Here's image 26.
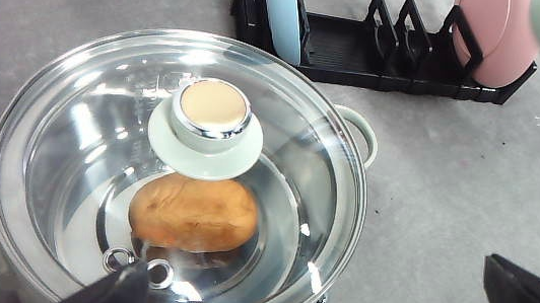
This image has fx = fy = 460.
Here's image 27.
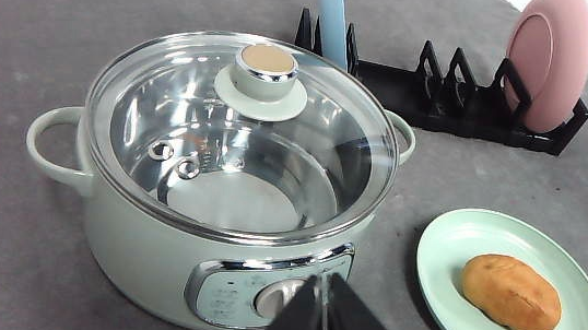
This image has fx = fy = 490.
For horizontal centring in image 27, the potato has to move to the left.
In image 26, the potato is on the left.
